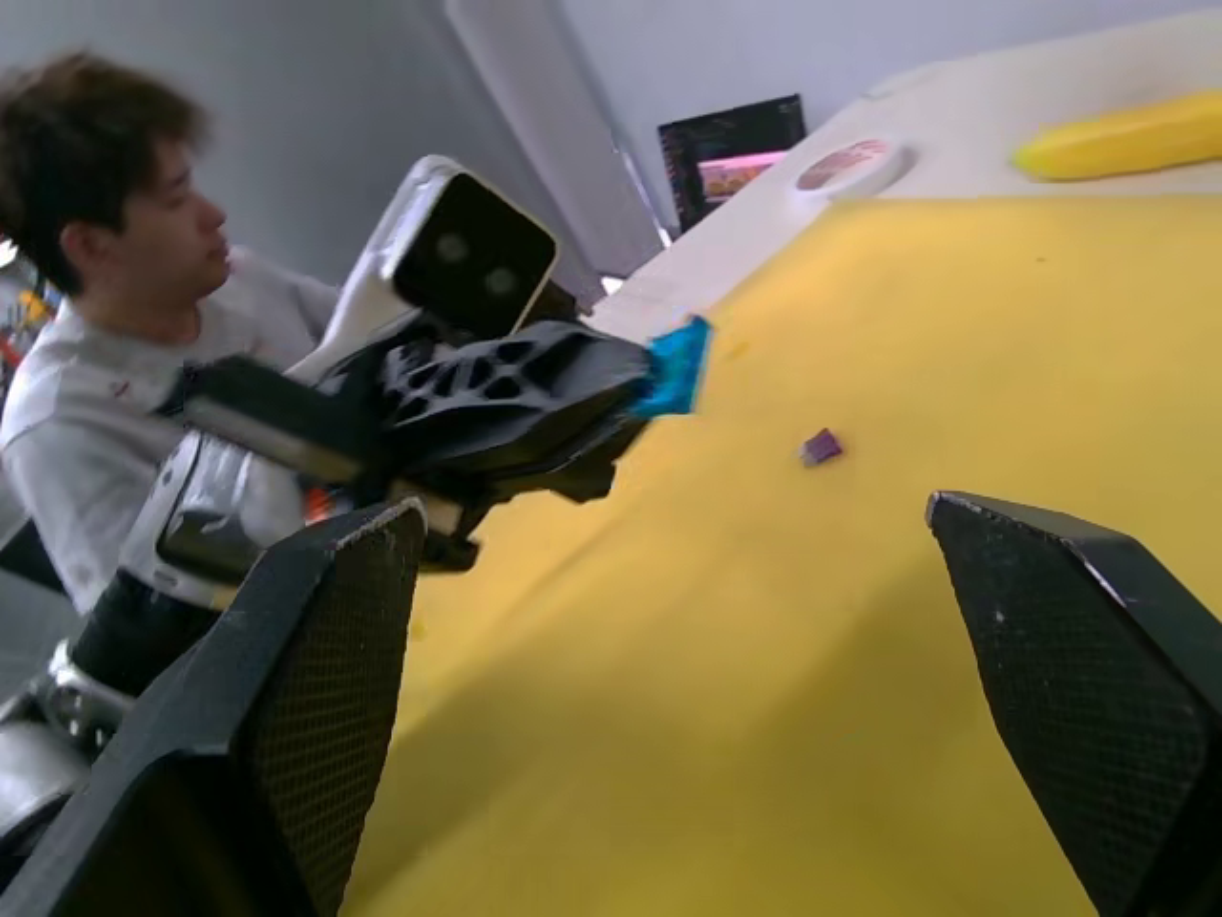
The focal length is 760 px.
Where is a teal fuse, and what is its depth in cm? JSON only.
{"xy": [678, 369], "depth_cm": 12.3}
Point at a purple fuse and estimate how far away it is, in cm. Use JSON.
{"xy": [820, 449], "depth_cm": 35.6}
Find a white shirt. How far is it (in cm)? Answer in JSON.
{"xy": [86, 444], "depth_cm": 74.4}
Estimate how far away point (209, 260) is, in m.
0.839
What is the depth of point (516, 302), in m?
0.227
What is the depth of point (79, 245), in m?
0.780
